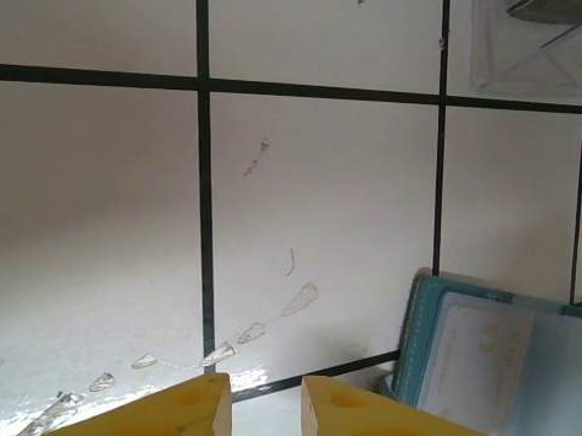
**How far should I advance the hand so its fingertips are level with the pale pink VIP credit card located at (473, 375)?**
Approximately 0.088 m

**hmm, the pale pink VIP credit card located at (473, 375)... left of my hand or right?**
Right

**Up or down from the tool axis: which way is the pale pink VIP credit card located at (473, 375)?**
Down

